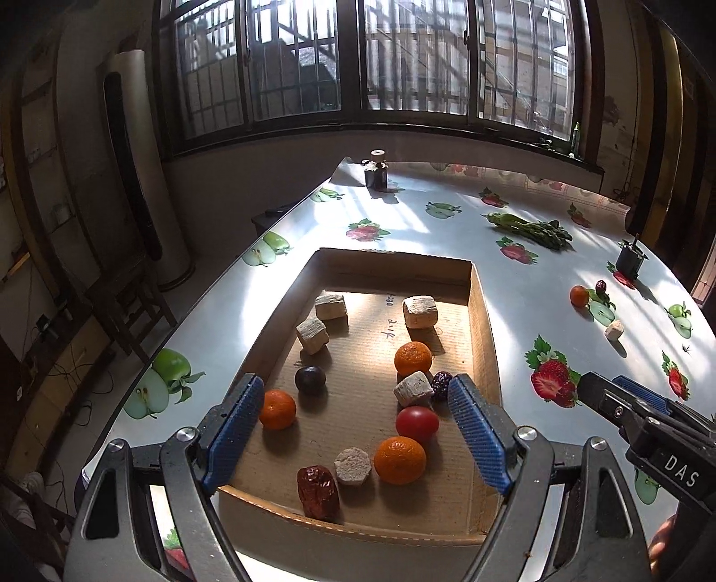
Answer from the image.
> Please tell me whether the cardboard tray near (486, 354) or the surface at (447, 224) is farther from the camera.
the surface at (447, 224)
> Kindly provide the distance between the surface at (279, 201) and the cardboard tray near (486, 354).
1.523 metres
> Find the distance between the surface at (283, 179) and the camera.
1.397 metres
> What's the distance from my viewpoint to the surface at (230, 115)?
1.365 metres
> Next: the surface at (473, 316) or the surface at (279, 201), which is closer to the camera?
the surface at (473, 316)
